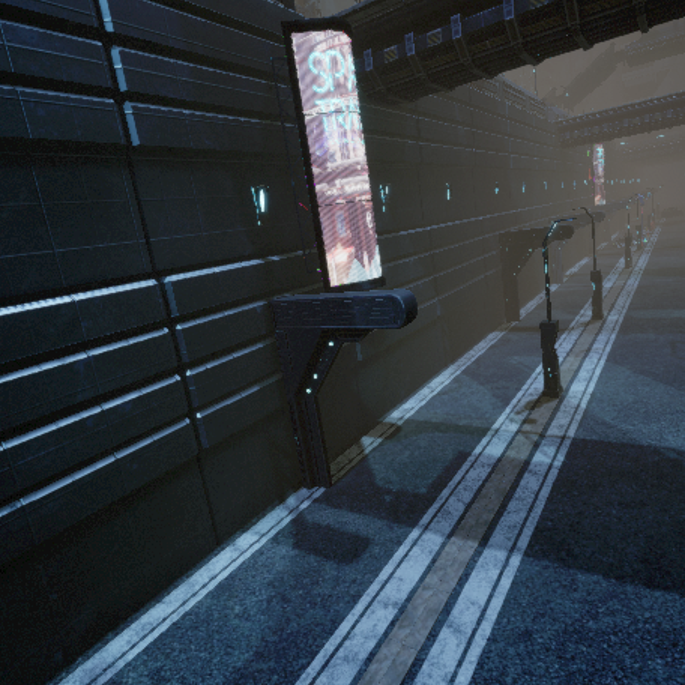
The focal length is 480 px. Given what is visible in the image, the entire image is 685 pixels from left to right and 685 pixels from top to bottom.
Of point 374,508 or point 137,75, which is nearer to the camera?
point 137,75

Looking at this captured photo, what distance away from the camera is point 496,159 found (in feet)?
82.4

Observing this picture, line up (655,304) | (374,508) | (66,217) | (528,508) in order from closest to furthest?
(66,217) < (528,508) < (374,508) < (655,304)

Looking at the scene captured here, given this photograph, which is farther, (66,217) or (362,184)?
(362,184)

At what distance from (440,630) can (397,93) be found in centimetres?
1414

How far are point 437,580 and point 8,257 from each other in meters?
8.80

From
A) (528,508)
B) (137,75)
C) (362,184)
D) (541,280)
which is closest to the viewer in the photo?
(137,75)

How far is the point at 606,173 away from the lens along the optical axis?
199 ft

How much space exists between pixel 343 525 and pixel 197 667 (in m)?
3.93

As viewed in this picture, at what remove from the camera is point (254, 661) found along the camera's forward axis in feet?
25.1

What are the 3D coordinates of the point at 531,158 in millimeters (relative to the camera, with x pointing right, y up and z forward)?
(12347, 12040, 30768)

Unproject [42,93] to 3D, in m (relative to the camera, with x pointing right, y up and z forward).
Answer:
(-4.62, 3.85, 7.46)

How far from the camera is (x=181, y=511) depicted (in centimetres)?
987

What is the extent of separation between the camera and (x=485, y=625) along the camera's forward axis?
7578 mm

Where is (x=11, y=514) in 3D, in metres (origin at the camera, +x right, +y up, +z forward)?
(-4.85, -2.52, 7.26)

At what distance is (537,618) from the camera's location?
7550 mm

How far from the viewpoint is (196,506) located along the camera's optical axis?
10.2 meters

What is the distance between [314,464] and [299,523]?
166 centimetres

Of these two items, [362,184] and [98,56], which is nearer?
[98,56]

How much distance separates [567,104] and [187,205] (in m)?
62.5

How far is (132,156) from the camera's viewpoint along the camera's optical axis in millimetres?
8896

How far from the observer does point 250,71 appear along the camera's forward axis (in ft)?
36.1

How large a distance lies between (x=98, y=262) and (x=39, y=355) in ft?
6.12
